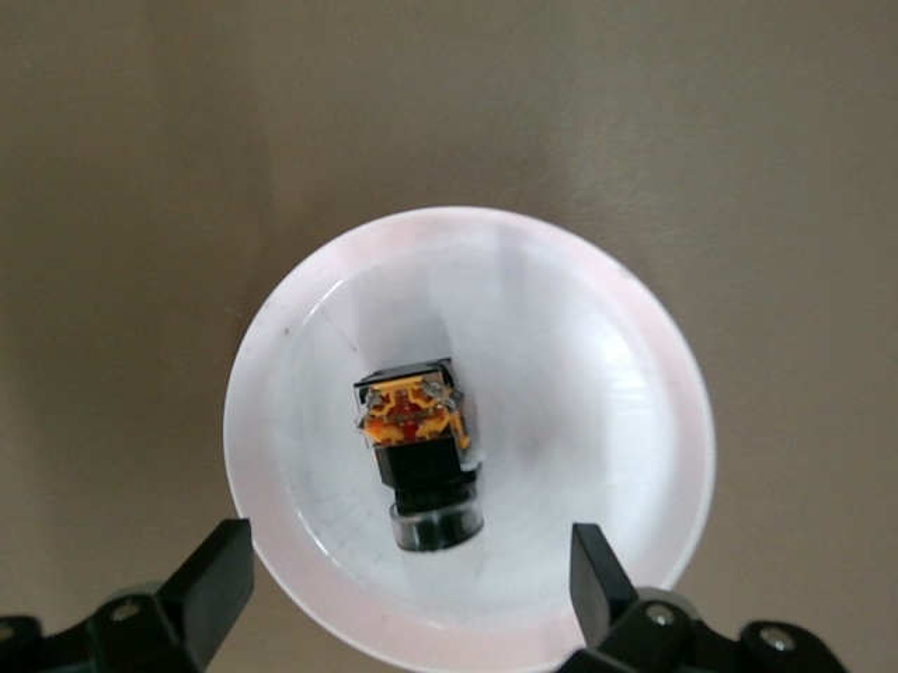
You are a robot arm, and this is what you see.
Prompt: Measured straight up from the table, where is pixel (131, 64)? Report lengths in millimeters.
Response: 0 millimeters

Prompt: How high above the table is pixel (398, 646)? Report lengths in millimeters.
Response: 15 millimeters

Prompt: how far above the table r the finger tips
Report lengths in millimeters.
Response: 64 millimeters

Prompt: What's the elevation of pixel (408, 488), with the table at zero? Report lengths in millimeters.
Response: 31 millimeters

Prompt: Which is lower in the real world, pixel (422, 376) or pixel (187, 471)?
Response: Pixel (187, 471)

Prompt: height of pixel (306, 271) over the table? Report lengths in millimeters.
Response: 17 millimeters

